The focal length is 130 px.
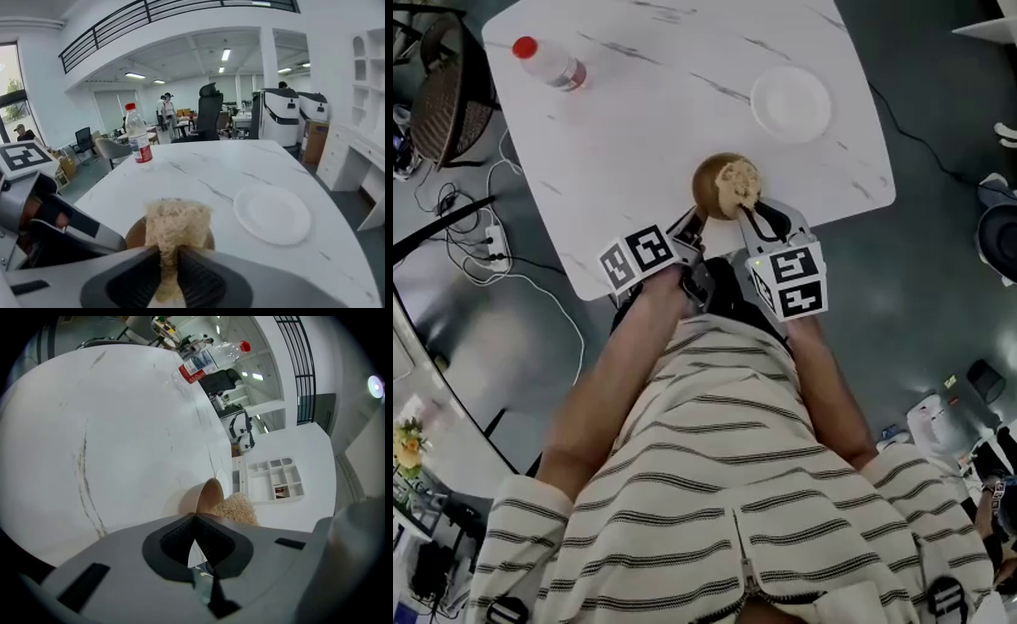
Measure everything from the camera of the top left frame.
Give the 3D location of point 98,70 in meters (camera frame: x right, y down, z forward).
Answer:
(-2.256, -2.291, 2.633)

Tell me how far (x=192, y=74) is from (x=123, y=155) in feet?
18.516

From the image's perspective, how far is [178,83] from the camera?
5696 millimetres

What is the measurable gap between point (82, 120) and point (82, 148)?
1414 millimetres

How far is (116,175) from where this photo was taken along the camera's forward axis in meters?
0.420

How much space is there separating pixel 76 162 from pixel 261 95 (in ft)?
15.188

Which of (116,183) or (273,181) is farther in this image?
(116,183)

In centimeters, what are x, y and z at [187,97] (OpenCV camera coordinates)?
(-20.5, -262.4, 592.2)

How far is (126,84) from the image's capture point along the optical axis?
547.0 cm

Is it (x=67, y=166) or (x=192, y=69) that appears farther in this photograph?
(x=192, y=69)

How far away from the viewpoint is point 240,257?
0.492ft

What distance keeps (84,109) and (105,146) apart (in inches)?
148.04

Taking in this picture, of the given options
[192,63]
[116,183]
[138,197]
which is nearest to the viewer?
[138,197]

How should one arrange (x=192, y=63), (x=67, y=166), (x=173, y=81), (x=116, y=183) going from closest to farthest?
(x=116, y=183) → (x=67, y=166) → (x=192, y=63) → (x=173, y=81)

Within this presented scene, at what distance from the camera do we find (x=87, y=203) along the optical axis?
27.7cm

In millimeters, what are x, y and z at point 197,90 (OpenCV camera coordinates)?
(266, -2893, 5907)

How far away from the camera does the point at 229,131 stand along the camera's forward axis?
4.288 meters

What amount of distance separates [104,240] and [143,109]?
6.847 metres

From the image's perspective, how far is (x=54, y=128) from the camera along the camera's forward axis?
7.735 feet

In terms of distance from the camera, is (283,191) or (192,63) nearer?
(283,191)

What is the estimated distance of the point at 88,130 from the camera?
108.30 inches

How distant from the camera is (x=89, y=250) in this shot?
3.02 inches

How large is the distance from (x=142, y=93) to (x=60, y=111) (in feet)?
12.530
